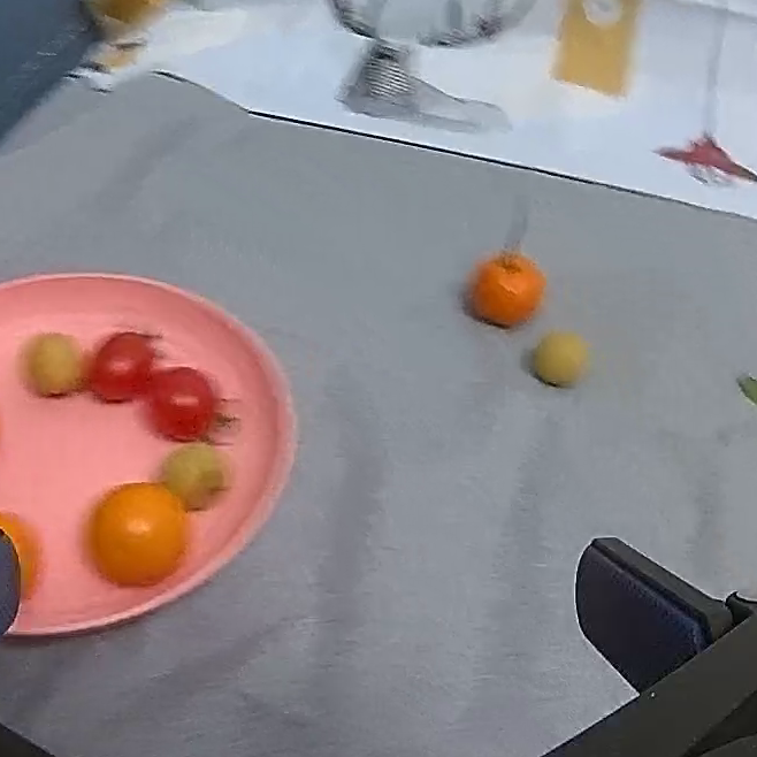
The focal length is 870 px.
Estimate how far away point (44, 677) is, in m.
0.291
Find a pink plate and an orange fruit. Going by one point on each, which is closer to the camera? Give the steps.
Pink plate: at (61, 452), depth ≈ 36.7 cm
Orange fruit: at (137, 525), depth ≈ 30.7 cm
Comparison: 30.7 < 36.7
Closer to the camera: orange fruit
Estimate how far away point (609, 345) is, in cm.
43.5
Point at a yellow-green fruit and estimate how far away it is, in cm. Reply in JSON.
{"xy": [195, 473], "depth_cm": 33.9}
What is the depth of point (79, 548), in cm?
32.9
